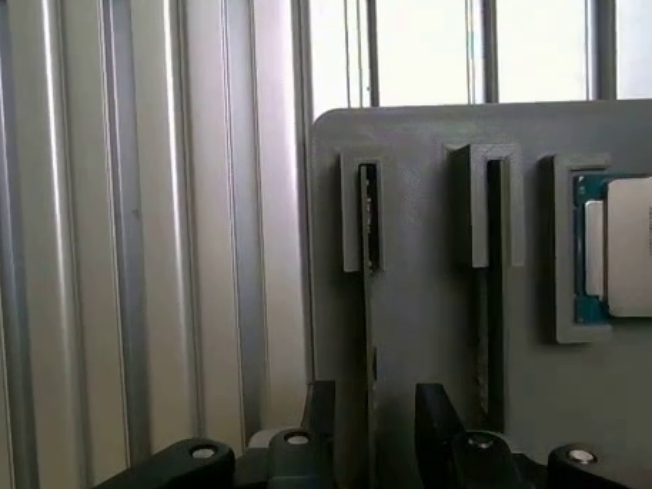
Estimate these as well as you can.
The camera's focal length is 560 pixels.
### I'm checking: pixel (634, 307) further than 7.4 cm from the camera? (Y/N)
Y

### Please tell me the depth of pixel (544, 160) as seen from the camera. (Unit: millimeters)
approx. 178 mm

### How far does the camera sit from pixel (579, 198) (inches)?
approx. 6.6 in

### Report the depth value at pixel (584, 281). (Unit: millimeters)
approx. 171 mm

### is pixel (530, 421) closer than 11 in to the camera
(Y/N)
Y

